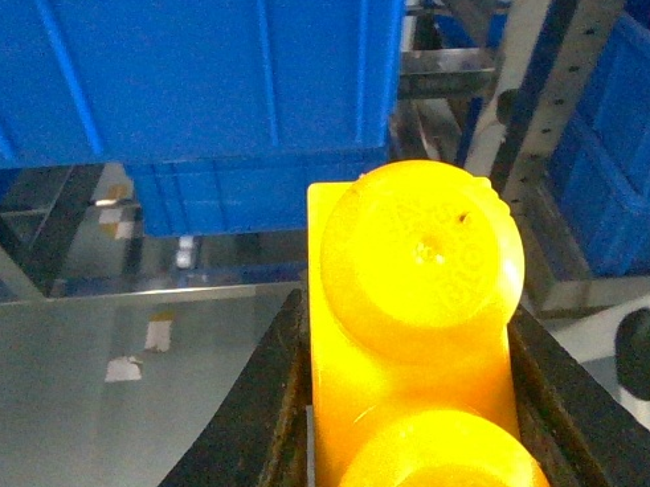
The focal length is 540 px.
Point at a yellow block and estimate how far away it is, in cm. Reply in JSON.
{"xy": [416, 310], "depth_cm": 7.1}
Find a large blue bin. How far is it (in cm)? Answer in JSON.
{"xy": [164, 20], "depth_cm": 34.8}
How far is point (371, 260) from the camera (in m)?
0.073
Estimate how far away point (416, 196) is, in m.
0.076
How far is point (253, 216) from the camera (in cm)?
90.4
